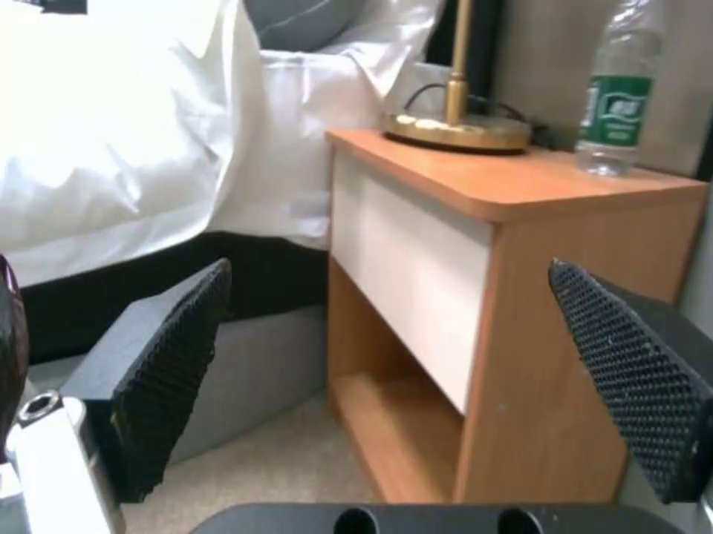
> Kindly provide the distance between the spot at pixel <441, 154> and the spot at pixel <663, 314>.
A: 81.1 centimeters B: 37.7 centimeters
B
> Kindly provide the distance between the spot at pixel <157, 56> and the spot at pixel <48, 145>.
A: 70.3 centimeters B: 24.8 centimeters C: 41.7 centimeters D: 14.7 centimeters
D
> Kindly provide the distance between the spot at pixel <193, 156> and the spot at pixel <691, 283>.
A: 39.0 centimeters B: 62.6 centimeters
B
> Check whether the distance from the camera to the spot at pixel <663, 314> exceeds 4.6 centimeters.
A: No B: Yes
B
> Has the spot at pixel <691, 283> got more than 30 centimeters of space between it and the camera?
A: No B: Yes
B
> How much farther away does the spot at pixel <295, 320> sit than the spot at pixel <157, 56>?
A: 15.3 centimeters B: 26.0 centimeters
B
